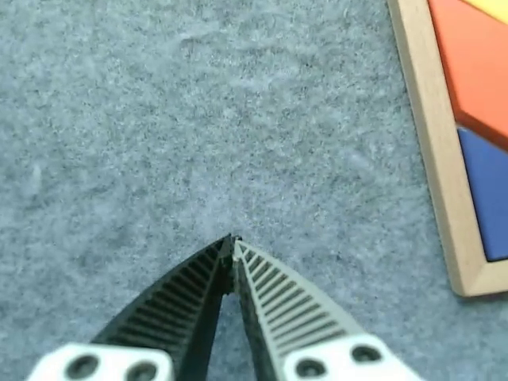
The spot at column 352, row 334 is 5 centimetres above the table.
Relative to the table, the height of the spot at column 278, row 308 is 4 centimetres.
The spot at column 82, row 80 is 0 centimetres above the table.
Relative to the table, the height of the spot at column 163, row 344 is 5 centimetres.
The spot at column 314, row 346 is 6 centimetres above the table.
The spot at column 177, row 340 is 5 centimetres above the table.
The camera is 14 centimetres above the table.
